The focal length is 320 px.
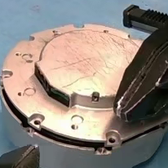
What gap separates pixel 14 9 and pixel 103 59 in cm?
14.6

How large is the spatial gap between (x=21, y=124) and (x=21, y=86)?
0.80 inches

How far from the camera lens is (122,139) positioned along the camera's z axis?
0.141m

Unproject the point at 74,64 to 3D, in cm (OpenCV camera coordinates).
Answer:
(-0.5, -1.0, 16.6)

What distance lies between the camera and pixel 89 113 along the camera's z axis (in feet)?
0.492

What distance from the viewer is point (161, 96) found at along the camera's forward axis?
137 mm

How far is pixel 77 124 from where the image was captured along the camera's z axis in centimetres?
14.5

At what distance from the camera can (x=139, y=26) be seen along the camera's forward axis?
0.189 meters

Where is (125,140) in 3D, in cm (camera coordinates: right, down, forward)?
(1.9, 2.6, 14.4)

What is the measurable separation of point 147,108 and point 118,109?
0.041ft

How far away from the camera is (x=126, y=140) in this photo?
0.472 ft

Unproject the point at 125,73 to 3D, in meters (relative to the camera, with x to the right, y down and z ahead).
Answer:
(0.018, -0.004, 0.145)

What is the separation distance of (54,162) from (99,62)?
0.056 meters

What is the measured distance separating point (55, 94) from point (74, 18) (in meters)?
0.147

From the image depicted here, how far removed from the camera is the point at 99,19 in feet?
0.951

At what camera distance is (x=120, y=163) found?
152 mm

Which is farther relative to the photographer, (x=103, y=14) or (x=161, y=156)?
(x=103, y=14)

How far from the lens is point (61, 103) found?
15.4cm
